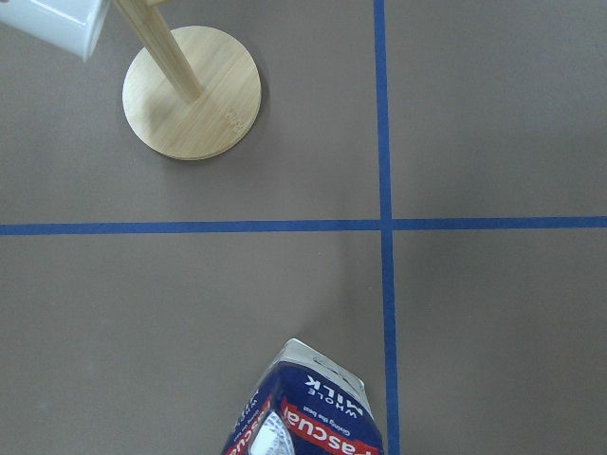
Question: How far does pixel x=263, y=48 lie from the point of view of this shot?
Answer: The depth is 0.415 m.

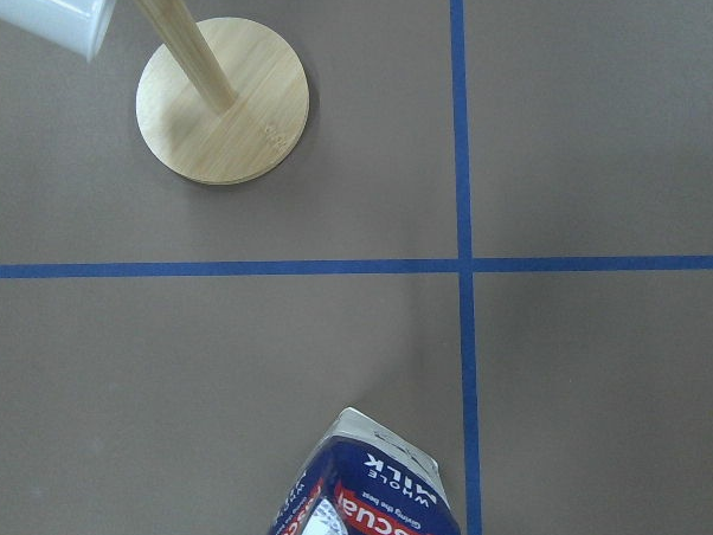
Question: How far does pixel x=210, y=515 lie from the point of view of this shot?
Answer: The depth is 0.375 m.

